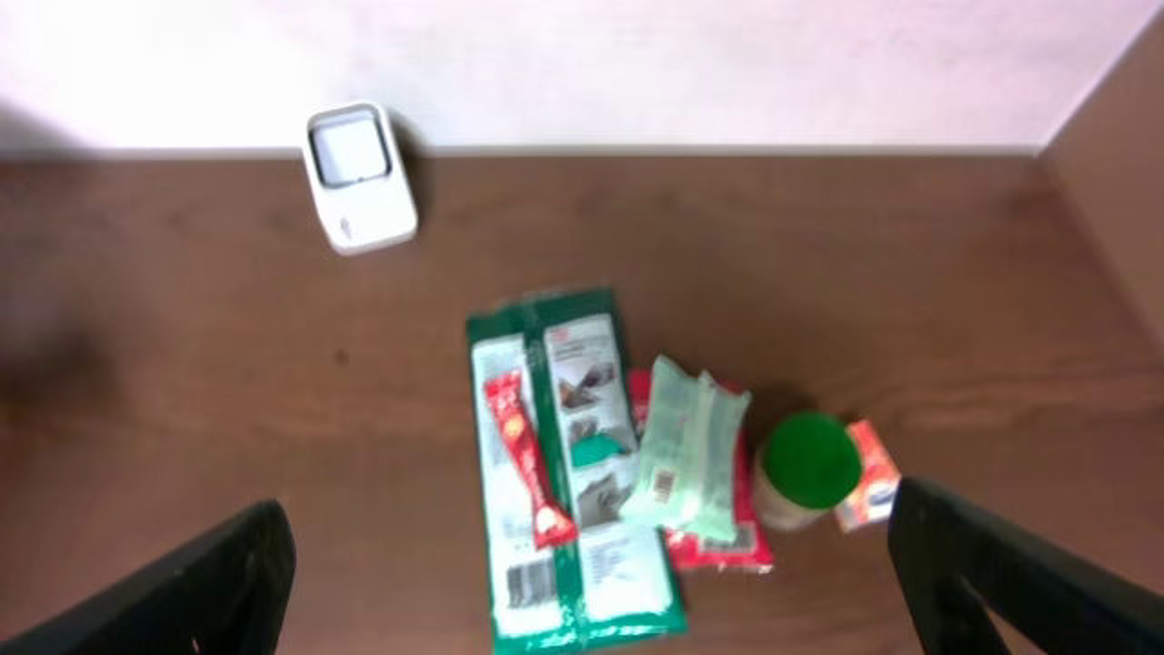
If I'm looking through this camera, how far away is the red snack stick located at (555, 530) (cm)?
44.0cm

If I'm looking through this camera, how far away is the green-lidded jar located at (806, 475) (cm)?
41.3cm

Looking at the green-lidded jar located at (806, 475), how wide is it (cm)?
8.3cm

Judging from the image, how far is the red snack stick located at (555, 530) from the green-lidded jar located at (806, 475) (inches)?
7.3in

